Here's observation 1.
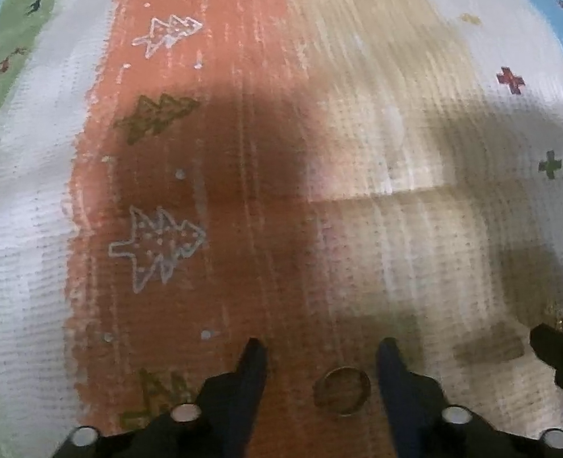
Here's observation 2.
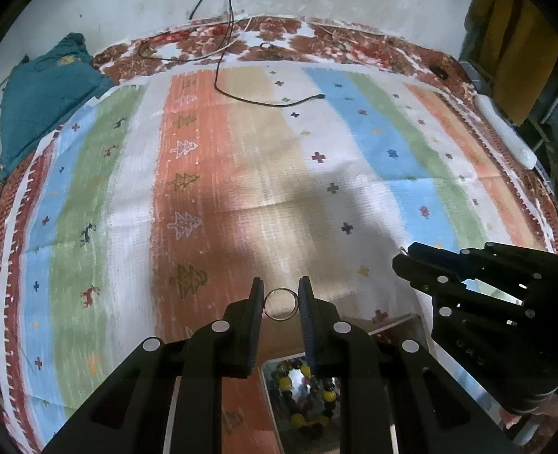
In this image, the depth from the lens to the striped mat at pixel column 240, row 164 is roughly 29.5 centimeters.
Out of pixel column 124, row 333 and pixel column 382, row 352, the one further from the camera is pixel column 124, row 333.
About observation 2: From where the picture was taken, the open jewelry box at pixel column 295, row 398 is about 16.8 centimeters away.
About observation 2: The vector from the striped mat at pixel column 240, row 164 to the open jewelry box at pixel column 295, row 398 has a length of 28.4 centimeters.
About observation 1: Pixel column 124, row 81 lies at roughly 16.2 centimeters from the camera.
